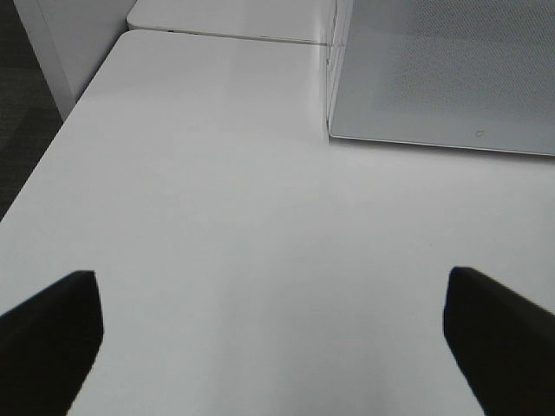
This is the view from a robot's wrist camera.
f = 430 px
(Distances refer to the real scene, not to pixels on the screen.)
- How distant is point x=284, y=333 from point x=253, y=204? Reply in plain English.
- The Euclidean distance from point x=253, y=204 to point x=284, y=333 measures 146 mm.
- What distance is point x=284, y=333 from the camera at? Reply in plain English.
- The depth of point x=284, y=333 is 366 mm.
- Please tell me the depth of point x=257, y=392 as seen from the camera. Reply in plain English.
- Point x=257, y=392 appears at a camera distance of 333 mm.
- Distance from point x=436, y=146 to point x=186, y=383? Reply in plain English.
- The real-world distance between point x=186, y=383 and point x=436, y=146 is approximately 389 mm.
